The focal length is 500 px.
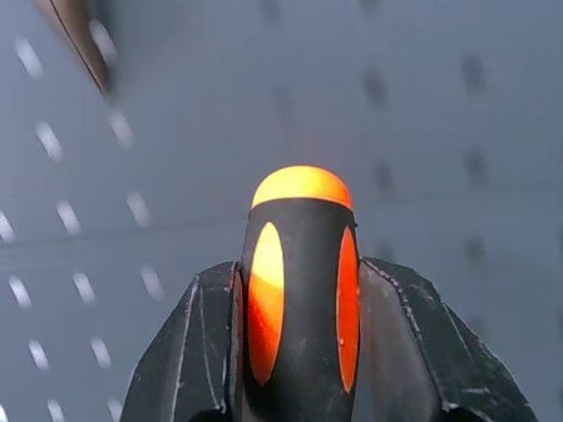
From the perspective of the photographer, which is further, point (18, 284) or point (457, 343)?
point (18, 284)

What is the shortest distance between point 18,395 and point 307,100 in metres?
0.132

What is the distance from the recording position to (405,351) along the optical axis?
0.245ft

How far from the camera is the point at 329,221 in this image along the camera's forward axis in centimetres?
9.8

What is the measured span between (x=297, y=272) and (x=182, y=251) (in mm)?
61

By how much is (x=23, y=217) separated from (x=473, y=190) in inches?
5.21

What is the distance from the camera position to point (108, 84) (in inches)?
5.48

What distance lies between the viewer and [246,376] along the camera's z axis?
90 mm

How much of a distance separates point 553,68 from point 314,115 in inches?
2.44

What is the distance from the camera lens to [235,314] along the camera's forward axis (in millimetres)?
79

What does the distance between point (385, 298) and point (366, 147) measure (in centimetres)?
6.2

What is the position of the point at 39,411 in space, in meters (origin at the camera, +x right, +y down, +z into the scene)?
(-0.080, 0.066, 0.156)

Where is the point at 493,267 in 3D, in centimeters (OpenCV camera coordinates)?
(5.9, 1.6, 14.0)

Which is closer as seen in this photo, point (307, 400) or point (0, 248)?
point (307, 400)

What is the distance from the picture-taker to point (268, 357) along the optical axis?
8.9 cm

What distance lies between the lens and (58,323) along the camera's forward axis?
0.151 metres

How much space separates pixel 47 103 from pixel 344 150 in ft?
0.284

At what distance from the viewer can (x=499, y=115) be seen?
13.4 centimetres

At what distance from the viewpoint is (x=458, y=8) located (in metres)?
0.130

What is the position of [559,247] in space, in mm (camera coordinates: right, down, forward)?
(76, 10, 137)

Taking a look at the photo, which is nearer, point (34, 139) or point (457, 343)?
point (457, 343)
